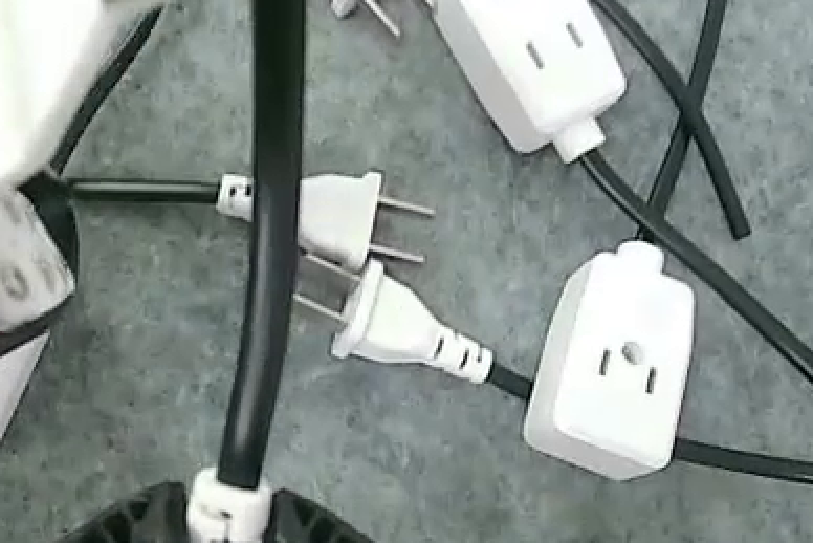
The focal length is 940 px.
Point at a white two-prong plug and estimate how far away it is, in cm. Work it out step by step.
Position in the image: (386, 328)
Endpoints: (388, 364), (402, 286)
Span in the image = √((402 − 388)² + (364 − 286)²) = 79 px
Physical span ≈ 1.9 cm
Distance = focal length × physical span ÷ span in the image = 940 × 1.9 ÷ 79 = 22.6 cm
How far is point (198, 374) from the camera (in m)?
0.23
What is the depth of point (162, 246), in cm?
23.6
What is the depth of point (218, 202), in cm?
23.0
